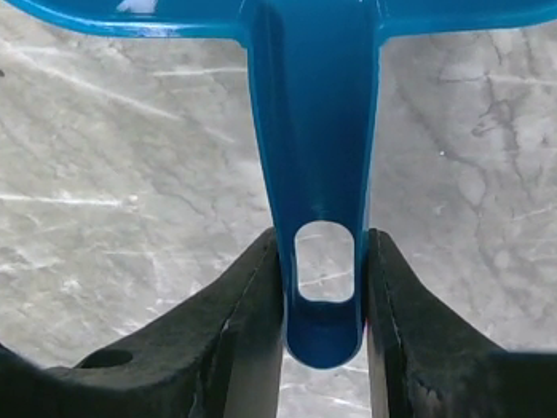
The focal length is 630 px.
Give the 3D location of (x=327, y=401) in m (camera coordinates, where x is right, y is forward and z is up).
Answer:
(0.023, 0.289, -0.087)

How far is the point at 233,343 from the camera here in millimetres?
85

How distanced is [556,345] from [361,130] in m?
0.187

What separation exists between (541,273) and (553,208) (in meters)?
0.035

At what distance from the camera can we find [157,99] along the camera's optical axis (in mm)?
164

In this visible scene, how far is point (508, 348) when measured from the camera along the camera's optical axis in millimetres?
250

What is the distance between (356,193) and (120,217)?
4.21 inches

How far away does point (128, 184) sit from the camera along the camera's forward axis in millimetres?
188

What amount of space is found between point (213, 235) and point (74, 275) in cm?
5.4

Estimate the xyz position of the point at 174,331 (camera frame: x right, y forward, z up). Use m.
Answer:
(-0.014, 0.089, -0.017)

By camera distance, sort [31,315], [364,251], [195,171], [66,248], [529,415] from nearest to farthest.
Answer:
[529,415] → [364,251] → [195,171] → [66,248] → [31,315]

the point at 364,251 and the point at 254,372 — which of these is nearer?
the point at 254,372

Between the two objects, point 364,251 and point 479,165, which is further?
point 479,165

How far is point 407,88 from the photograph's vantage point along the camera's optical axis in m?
0.157

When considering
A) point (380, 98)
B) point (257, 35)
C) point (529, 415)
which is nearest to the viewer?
point (529, 415)

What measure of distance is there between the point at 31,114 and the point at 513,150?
0.131m

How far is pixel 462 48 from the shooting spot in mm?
147

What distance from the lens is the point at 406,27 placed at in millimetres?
95

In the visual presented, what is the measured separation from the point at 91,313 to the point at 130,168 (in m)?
0.080

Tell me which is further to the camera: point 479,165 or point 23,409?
point 479,165

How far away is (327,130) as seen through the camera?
10.6 centimetres

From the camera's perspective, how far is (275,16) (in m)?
0.097

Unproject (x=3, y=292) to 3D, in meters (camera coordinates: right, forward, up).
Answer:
(-0.095, 0.233, -0.029)
